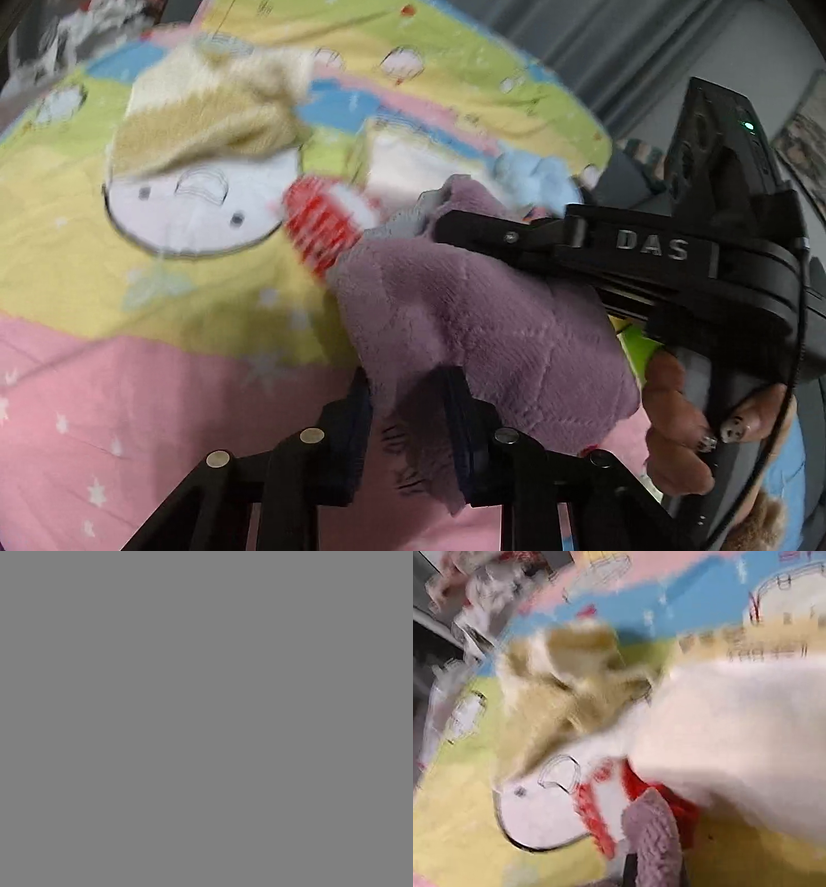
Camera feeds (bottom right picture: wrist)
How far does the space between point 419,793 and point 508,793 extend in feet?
0.576

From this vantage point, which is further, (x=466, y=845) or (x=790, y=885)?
(x=466, y=845)

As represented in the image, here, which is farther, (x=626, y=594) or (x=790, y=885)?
(x=626, y=594)

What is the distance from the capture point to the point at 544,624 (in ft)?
1.396

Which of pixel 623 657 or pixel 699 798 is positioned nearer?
pixel 699 798

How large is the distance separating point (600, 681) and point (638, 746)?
0.083m

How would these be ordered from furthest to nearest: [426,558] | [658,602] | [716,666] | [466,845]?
1. [426,558]
2. [658,602]
3. [466,845]
4. [716,666]

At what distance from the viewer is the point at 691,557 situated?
35.3 centimetres

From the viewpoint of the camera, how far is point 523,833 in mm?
236

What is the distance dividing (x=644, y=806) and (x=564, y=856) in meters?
0.114

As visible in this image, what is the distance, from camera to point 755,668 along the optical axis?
0.466 ft

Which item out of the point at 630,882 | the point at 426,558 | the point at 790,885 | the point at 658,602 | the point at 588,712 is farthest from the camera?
the point at 426,558

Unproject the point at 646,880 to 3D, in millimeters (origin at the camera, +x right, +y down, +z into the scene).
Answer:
(7, 44, 87)

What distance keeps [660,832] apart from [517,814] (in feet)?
0.587

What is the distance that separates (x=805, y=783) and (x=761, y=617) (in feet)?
0.566

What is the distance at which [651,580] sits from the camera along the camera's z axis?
0.359m

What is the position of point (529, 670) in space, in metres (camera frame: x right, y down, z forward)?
(-0.066, -0.036, 0.247)

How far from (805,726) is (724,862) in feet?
0.254

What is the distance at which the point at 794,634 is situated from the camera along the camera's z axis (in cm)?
14.3

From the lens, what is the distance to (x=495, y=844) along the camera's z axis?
0.802 feet

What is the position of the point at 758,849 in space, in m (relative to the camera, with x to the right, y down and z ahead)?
(0.064, 0.059, 0.143)

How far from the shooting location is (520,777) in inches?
10.81

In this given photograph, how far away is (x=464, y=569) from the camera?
23.02 inches
